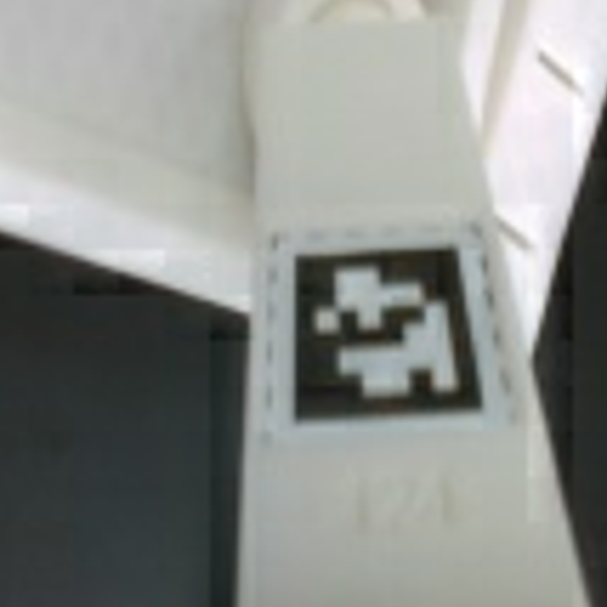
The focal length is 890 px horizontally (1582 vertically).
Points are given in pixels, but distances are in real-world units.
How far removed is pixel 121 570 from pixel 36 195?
67 mm

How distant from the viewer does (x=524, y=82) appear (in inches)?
6.84

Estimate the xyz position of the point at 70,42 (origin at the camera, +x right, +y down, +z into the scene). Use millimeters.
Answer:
(-45, -29, 179)

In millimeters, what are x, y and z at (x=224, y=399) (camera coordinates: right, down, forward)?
(-18, 12, 204)

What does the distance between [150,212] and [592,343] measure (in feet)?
0.389

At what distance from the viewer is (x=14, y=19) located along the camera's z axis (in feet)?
0.578

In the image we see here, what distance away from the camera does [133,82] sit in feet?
0.602

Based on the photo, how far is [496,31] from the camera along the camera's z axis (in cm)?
17.3

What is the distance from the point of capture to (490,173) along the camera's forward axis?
6.92 inches

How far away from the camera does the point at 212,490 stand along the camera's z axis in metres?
0.208

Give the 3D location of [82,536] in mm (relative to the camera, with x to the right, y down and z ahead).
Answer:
(-49, 29, 202)

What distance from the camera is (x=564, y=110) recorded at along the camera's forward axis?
0.176m

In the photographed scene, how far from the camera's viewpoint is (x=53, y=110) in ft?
0.595

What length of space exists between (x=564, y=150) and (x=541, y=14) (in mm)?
16

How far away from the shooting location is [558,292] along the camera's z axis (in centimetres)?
21.8

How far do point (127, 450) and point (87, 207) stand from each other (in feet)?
0.168
